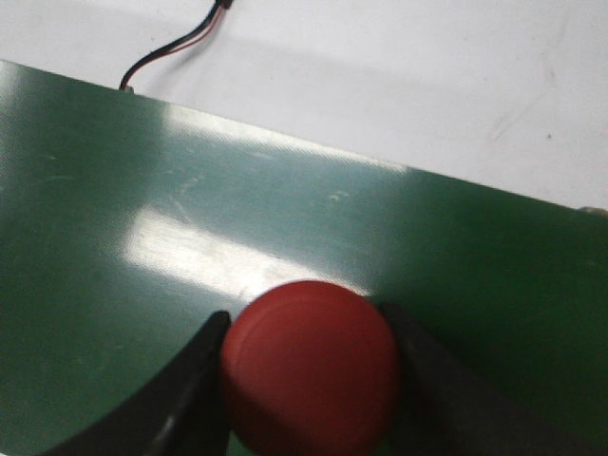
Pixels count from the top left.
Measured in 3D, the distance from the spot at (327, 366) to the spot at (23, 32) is 311 mm.
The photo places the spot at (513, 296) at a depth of 165 mm.
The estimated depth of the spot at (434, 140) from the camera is 252 mm.
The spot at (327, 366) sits 89 mm from the camera.
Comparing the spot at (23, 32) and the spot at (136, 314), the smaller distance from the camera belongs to the spot at (136, 314).
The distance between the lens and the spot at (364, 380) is 88 mm.
